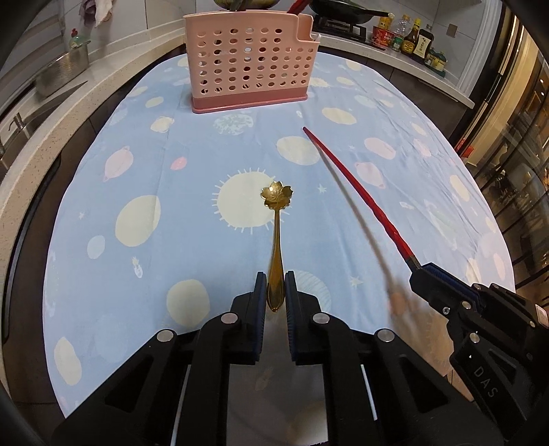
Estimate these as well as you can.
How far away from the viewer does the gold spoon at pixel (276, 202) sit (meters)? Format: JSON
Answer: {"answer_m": 0.184}
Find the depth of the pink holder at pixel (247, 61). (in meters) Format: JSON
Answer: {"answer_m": 0.211}
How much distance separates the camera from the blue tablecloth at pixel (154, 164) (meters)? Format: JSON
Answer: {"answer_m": 0.196}
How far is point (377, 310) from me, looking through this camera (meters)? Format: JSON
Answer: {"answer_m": 0.144}
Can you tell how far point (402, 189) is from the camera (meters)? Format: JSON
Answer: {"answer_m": 0.216}
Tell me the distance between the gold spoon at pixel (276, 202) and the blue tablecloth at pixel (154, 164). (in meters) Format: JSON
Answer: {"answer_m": 0.140}
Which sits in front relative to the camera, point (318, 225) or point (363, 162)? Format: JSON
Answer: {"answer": "point (318, 225)"}
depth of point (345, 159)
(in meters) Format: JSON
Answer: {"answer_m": 0.228}
